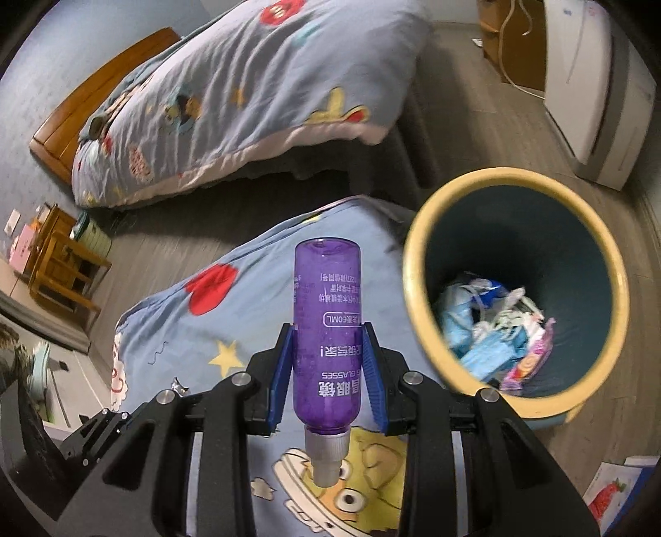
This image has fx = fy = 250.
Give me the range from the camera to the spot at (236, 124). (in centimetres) 37.6 centimetres
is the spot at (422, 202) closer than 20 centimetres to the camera no
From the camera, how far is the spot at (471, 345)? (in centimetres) 29.7 centimetres
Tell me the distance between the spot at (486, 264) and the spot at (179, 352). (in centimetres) 46.3 centimetres
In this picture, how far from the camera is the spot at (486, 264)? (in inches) 12.9 inches
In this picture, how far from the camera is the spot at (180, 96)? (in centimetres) 38.5 centimetres
